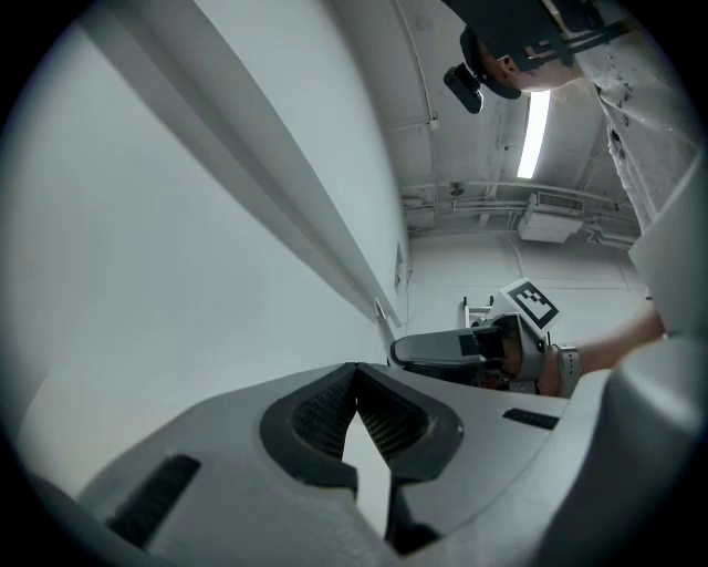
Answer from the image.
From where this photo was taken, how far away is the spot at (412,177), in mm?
1881

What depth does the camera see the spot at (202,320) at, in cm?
32.0

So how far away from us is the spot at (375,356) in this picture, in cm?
161.9

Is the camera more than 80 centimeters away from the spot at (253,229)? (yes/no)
No.

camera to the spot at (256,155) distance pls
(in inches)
15.6

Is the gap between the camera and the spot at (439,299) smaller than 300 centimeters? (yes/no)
Yes.

